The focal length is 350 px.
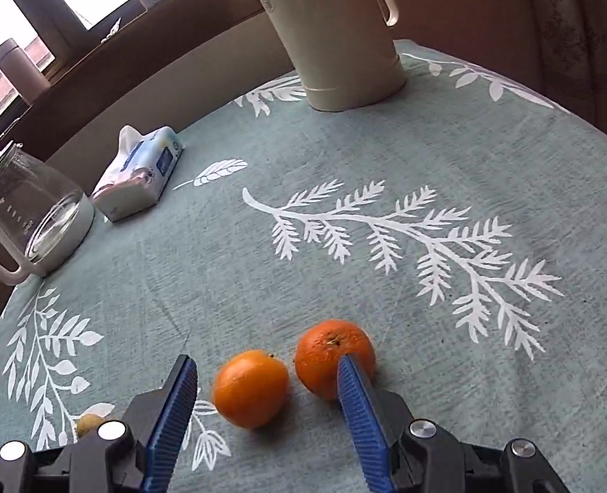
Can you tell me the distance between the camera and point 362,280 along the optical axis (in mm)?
212

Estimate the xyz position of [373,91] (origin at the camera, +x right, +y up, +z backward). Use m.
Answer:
(0.079, 0.170, -0.356)

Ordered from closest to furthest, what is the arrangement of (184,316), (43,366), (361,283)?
(361,283) → (184,316) → (43,366)

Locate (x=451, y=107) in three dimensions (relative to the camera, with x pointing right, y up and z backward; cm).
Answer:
(14.2, 13.2, -29.6)

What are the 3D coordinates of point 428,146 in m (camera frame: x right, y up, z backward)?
(0.104, 0.083, -0.273)

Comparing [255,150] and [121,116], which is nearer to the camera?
[255,150]

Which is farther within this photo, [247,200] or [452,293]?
[247,200]

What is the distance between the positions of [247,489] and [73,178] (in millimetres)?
719

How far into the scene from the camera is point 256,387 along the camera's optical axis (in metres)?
0.161

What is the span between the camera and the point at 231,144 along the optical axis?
0.425m

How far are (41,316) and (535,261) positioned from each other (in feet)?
1.653

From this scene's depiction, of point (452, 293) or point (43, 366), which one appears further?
point (43, 366)

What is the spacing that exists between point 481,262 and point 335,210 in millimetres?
116

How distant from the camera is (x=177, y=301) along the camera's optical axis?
0.269 meters

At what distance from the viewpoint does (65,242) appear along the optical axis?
16.98 inches

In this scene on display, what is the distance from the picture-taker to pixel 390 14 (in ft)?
1.227

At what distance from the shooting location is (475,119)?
27.0 cm

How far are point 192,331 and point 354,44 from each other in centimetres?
31.6

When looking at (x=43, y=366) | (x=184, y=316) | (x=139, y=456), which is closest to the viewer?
(x=139, y=456)

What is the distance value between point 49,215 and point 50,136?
0.266 m

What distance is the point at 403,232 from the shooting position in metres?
0.226

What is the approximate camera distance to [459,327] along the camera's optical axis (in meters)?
0.169

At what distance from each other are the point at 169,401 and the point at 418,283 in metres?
0.153
